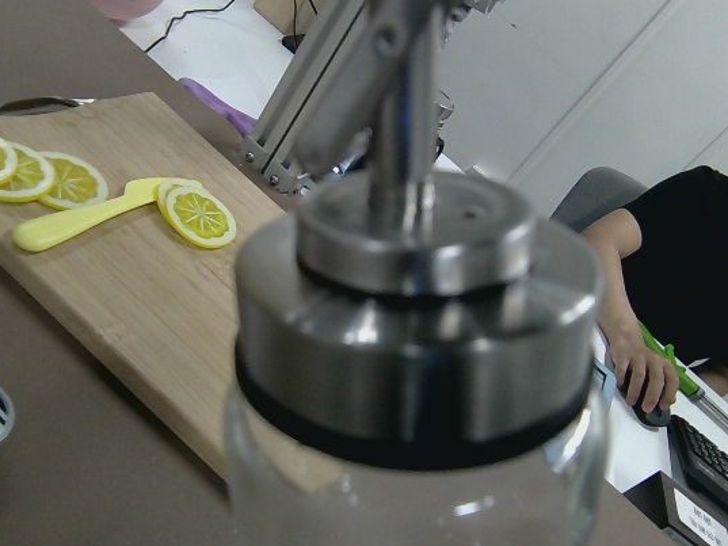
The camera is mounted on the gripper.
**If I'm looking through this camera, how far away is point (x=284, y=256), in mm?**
approximately 275 millimeters

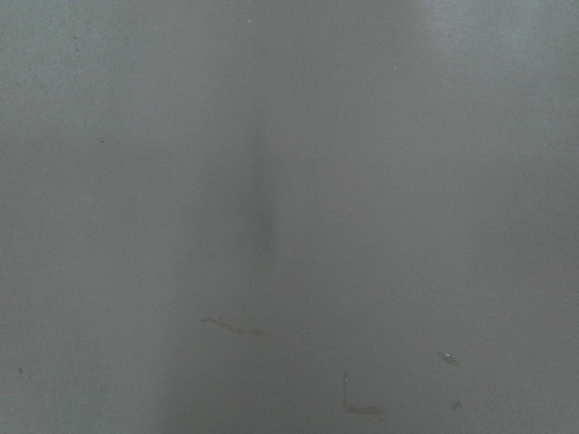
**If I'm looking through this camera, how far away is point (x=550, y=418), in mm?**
approximately 272 millimeters

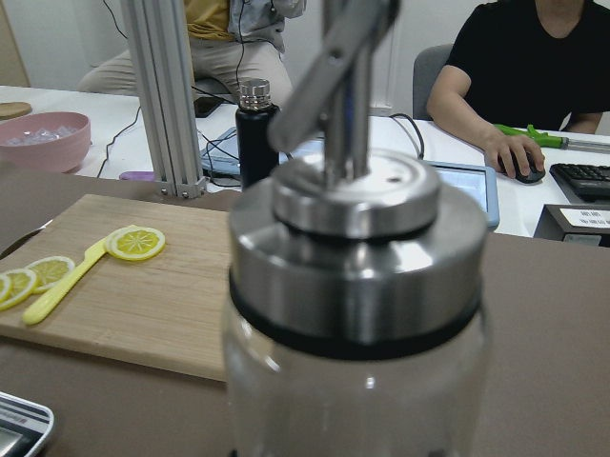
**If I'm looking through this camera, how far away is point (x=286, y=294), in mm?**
approximately 219 millimeters

